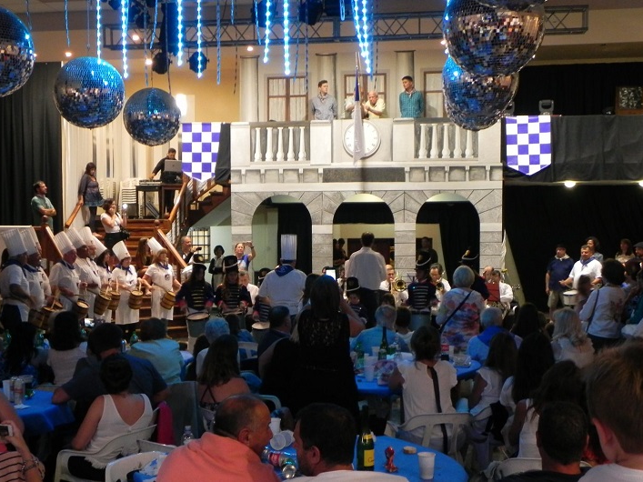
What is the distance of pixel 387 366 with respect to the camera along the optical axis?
5.78 m

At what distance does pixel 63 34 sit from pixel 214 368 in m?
12.1

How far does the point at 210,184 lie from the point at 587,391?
15.6m

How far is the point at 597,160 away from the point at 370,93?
4.27 metres

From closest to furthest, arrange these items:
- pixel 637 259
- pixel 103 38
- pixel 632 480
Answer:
pixel 632 480, pixel 637 259, pixel 103 38

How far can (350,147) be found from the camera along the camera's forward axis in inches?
608

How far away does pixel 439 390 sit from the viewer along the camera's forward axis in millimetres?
5004

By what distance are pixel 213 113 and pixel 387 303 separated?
12310 mm

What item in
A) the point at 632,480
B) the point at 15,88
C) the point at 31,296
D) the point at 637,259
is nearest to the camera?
the point at 632,480

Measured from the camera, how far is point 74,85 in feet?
21.4

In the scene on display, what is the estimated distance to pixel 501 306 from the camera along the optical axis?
12628mm

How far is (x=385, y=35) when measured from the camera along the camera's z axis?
526 inches

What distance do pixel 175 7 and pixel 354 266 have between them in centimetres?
468

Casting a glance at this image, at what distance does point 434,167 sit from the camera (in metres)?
15.4

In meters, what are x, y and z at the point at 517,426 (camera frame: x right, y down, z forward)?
(1.01, 0.95, 4.40)

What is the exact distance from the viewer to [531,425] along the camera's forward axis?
416cm

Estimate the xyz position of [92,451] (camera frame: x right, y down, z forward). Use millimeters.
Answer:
(-1155, 1061, 4274)

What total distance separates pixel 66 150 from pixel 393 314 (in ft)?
40.5

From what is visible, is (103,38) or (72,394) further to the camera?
(103,38)

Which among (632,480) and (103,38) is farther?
(103,38)

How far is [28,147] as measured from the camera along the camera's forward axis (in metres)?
17.0

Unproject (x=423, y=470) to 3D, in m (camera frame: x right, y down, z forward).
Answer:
(0.42, 0.96, 3.56)

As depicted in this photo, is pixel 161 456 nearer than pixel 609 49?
Yes
